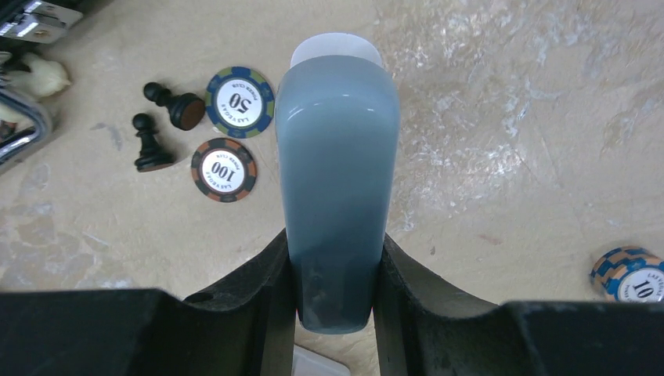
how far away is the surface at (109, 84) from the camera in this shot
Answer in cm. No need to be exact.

Roughly 19 cm from the viewpoint.

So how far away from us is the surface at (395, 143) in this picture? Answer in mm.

That's 75 mm.

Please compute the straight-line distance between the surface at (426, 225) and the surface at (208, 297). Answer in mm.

About 161 mm, straight-line.

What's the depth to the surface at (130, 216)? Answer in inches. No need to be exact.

It's roughly 9 in from the lens.

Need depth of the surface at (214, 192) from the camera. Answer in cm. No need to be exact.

Roughly 21 cm.

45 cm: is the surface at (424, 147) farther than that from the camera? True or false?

false

